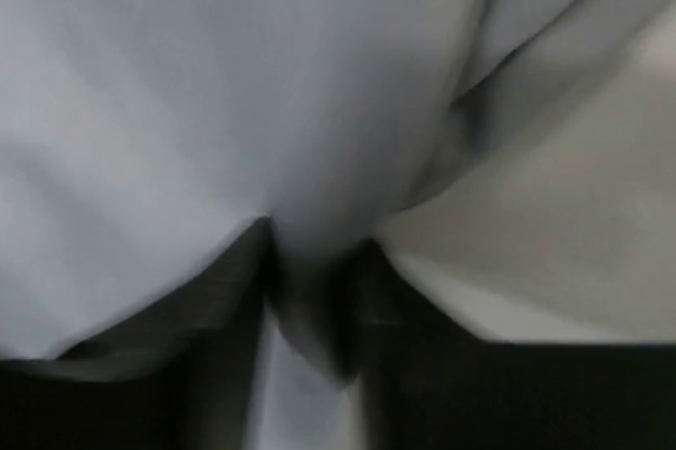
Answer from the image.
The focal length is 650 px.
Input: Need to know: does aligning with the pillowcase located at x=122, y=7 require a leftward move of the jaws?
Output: Yes
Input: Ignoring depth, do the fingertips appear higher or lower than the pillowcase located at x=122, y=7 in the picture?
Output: Lower.
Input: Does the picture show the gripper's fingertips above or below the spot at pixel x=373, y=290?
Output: Above.
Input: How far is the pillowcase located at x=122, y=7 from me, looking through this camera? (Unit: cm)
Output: About 15.2cm.
